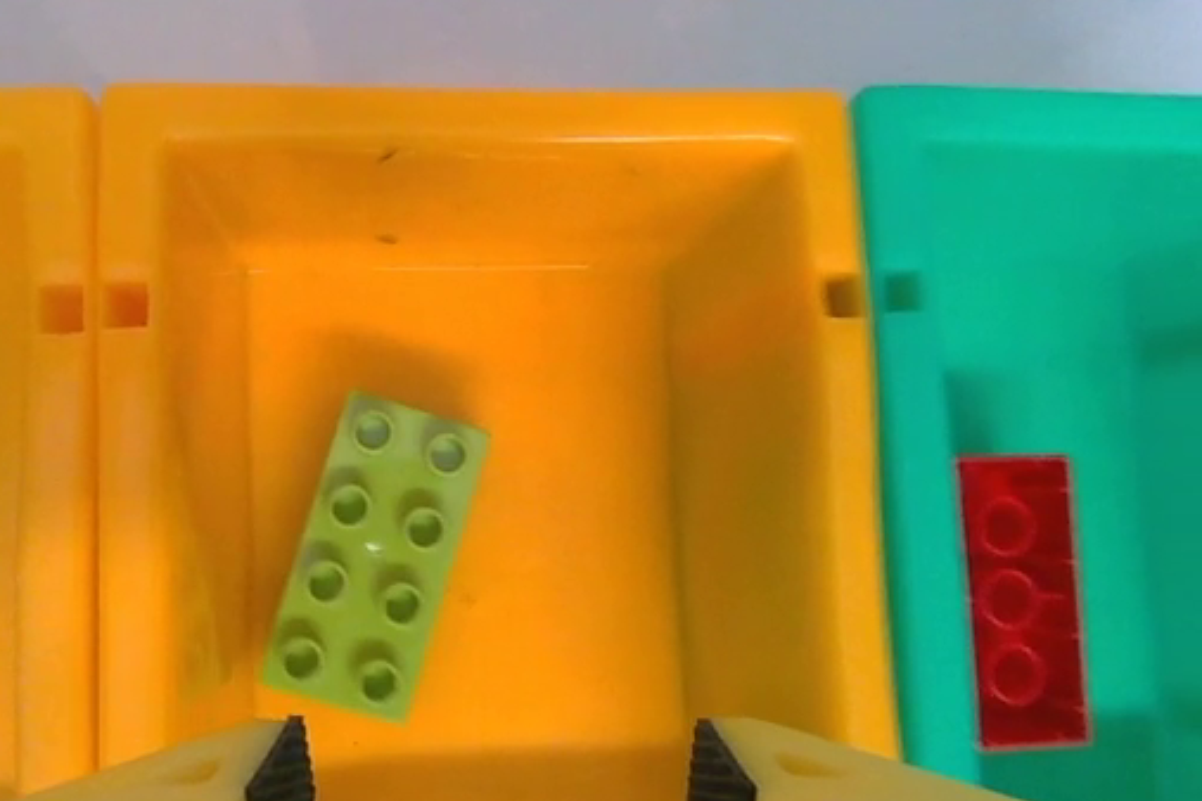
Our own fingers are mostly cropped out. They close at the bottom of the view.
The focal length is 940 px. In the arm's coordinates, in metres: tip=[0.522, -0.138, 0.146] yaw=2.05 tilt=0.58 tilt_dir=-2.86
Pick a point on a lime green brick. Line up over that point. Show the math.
Lime green brick: pixel (363, 596)
Going straight down, the gripper lands at: (436, 647)
Gap right in the image ≈ -0.015 m
Gap up in the image ≈ 0.010 m
Image right, in the arm's axes = (cos(yaw), sin(yaw)) = (cos(2.05), sin(2.05)) = (-0.461, 0.887)
Image up, in the arm's axes = (-sin(yaw), cos(yaw)) = (-0.887, -0.461)
Move = gap right * image right + gap up * image up = -0.015 * (-0.461, 0.887) + 0.010 * (-0.887, -0.461) = (-0.002, -0.018) m
Target = tip + move = (0.522, -0.138) + (-0.002, -0.018) = (0.520, -0.156) m
Distance to move = sqrt((-0.002)^2 + (-0.018)^2) = 0.018 m
Lined up to begin with (within 0.02 m)? 0.018 < 0.02, so yes
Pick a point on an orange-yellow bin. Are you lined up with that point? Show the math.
Orange-yellow bin: pixel (615, 283)
Going straight down, the gripper lands at: (436, 647)
Gap right in the image ≈ 0.042 m
Gap up in the image ≈ 0.081 m
Image right, in the arm's axes = (cos(yaw), sin(yaw)) = (cos(2.05), sin(2.05)) = (-0.461, 0.887)
Image up, in the arm's axes = (-sin(yaw), cos(yaw)) = (-0.887, -0.461)
Move = gap right * image right + gap up * image up = 0.042 * (-0.461, 0.887) + 0.081 * (-0.887, -0.461) = (-0.091, 0.000) m
Target = tip + move = (0.522, -0.138) + (-0.091, 0.000) = (0.431, -0.138) m
Distance to move = sqrt((-0.091)^2 + 0.000^2) = 0.091 m
Lined up (within 0.02 m)? 0.091 >= 0.02, so no
